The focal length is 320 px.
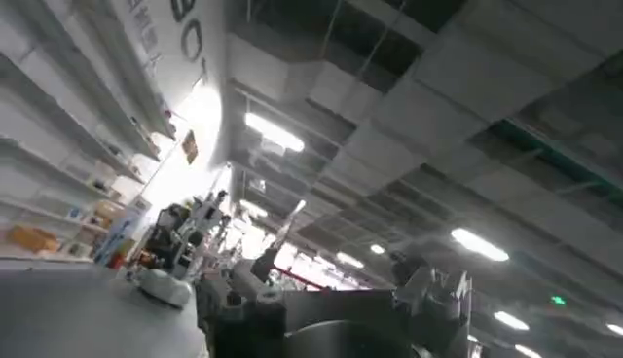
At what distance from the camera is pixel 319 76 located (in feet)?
15.772

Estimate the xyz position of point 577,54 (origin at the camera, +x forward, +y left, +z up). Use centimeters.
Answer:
(223.2, -183.6, 91.2)

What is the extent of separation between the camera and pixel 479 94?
2978 mm

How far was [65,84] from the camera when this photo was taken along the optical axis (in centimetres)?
219.3

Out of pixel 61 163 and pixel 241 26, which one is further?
pixel 241 26

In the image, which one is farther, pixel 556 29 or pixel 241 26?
pixel 241 26

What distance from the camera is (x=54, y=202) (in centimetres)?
280.4

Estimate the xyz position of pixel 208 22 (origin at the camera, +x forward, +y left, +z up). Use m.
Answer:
(3.844, 1.281, 1.950)

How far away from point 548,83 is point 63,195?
4211mm

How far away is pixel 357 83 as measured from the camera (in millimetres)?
4496

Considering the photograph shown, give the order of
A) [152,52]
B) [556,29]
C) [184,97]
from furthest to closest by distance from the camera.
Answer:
[184,97]
[152,52]
[556,29]

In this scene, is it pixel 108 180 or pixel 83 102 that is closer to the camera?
pixel 83 102

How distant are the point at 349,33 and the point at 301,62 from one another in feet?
2.439

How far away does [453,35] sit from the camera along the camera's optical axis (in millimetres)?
2617

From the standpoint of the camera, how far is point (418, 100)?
3.539 m

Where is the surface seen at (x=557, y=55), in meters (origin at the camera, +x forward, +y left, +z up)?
(2.309, -1.752, 0.937)

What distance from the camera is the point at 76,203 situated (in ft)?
10.144

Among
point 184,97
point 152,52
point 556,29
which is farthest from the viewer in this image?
point 184,97

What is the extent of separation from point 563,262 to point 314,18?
571.2 centimetres

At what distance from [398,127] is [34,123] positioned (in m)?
3.611

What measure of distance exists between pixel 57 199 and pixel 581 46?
14.064 ft

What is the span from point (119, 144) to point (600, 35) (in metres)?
4.046

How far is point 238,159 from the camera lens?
9.023 m
